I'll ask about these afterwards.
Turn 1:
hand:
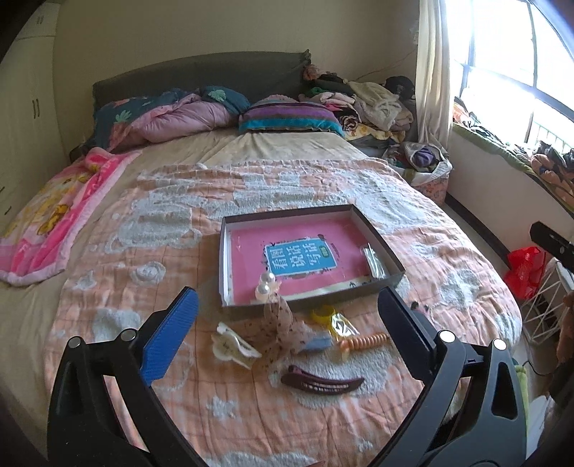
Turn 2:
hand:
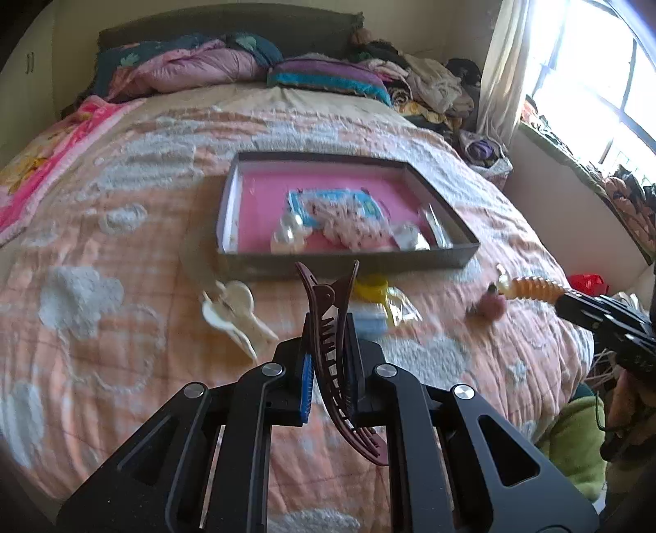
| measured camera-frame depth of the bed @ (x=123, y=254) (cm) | 21.7 |
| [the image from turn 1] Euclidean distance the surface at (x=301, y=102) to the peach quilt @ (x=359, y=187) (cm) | 86.3 |
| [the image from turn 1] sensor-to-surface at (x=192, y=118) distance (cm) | 109.4 |
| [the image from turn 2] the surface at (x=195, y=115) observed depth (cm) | 52.0 |
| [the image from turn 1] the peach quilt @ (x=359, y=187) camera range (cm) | 66.9 |
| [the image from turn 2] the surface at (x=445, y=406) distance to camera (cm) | 6.4 |
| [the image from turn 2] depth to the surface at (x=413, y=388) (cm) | 6.8 |
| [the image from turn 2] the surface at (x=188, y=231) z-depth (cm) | 25.9 |
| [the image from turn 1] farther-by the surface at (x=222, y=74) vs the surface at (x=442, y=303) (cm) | 124.5 |
